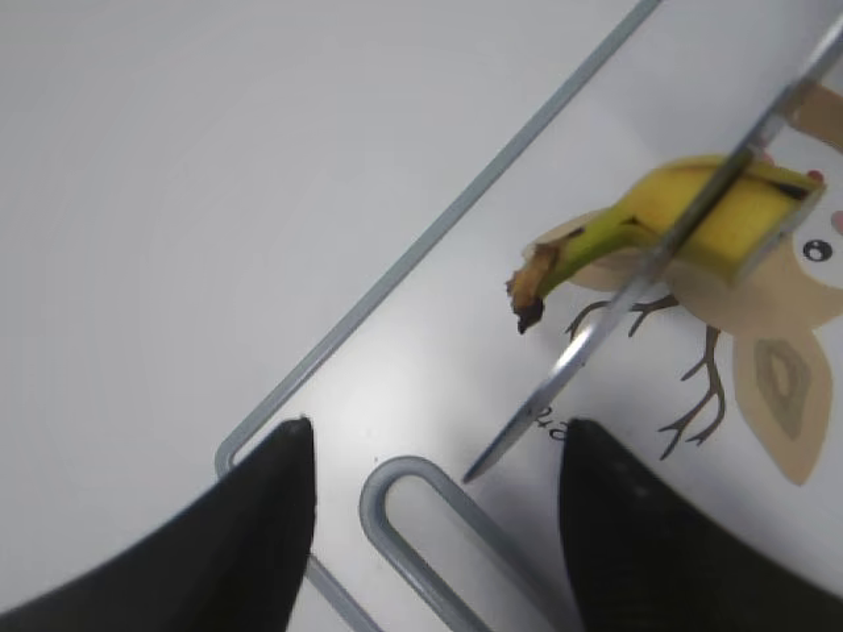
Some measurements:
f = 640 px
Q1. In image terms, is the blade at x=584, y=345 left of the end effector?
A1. no

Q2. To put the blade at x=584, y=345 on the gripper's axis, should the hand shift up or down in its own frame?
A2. down

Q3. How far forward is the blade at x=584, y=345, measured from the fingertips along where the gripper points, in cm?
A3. 15.5

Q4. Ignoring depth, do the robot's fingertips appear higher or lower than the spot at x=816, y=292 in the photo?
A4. lower

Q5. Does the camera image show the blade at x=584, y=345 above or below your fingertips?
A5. above

